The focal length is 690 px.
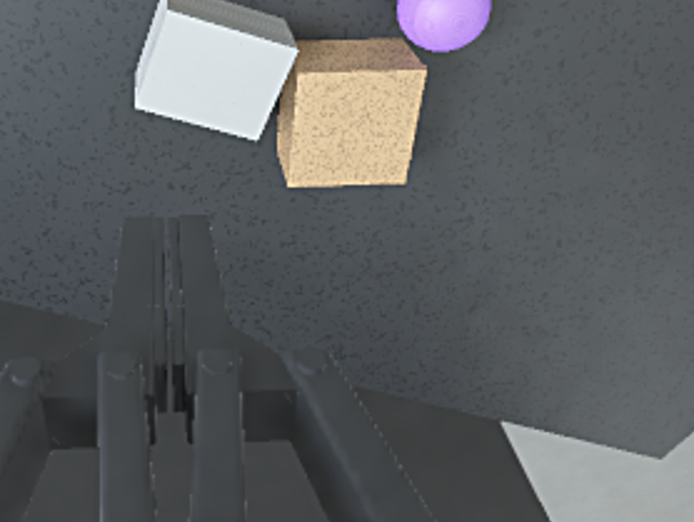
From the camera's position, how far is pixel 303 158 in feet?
1.171

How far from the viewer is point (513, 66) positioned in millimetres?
398

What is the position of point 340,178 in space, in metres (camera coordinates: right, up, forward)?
(-0.005, 0.045, 0.371)

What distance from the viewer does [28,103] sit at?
13.30 inches

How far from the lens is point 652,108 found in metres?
0.441

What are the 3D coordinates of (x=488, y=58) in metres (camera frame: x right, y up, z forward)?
(0.075, 0.113, 0.391)

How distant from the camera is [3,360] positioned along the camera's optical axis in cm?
55.9

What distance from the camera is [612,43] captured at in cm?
40.5

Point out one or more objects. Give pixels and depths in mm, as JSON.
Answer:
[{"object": "ball", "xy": [443, 6], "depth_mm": 320}, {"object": "box", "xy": [350, 113], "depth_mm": 346}, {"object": "block", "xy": [213, 63], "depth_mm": 310}]

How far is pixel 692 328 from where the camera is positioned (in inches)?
23.03

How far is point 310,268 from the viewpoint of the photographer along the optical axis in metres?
0.465
